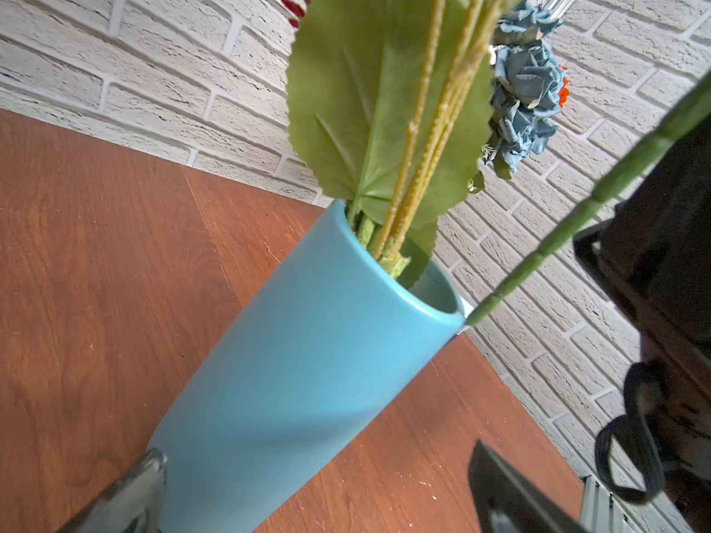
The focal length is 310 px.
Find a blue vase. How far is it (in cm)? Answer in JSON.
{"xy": [331, 338], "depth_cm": 11.7}
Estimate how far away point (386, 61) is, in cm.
9.3
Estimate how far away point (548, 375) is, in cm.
66.3
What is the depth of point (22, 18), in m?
0.33
